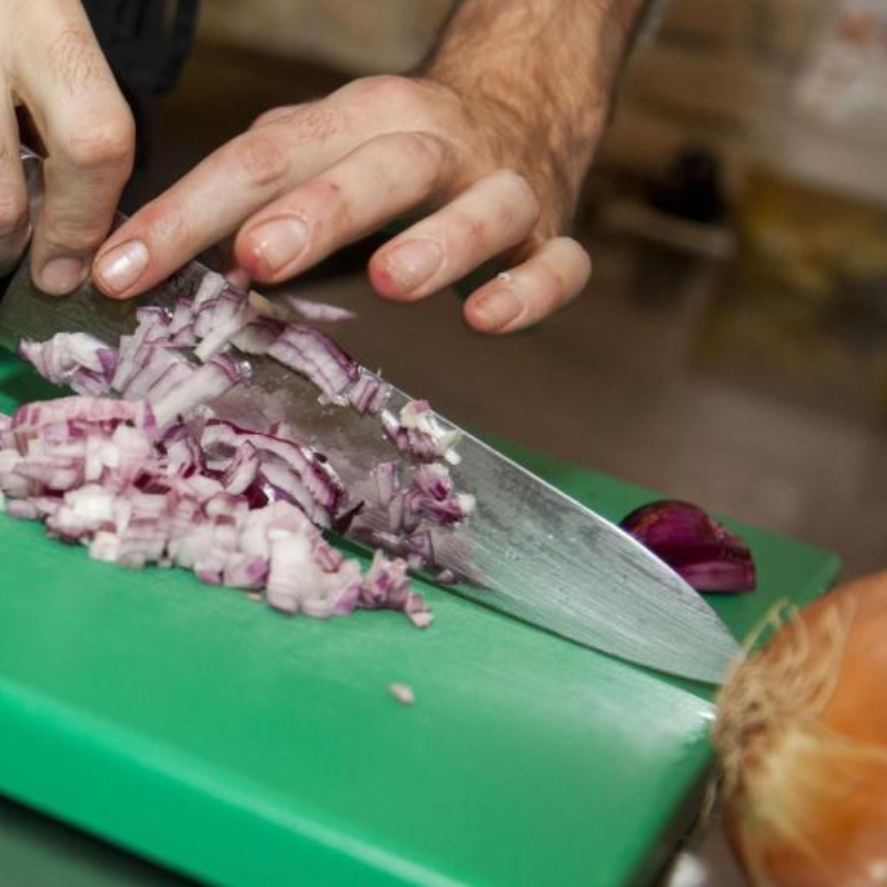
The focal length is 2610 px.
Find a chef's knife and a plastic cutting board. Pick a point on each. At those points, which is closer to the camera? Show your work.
Chef's knife: at (502, 528), depth ≈ 66.1 cm
Plastic cutting board: at (43, 624), depth ≈ 58.0 cm
Depths: 58.0 < 66.1
Closer to the camera: plastic cutting board
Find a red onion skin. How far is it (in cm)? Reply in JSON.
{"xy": [693, 547], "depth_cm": 70.6}
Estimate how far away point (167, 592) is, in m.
0.61
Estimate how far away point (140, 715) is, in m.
0.55
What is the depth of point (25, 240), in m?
0.69
